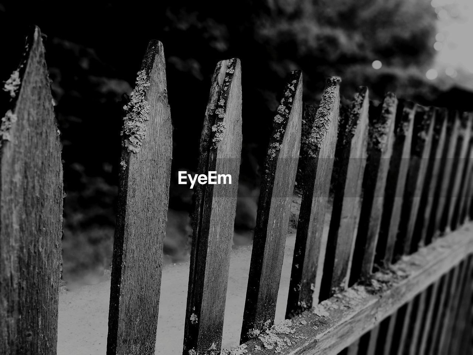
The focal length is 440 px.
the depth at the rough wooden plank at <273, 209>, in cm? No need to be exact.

~53 cm

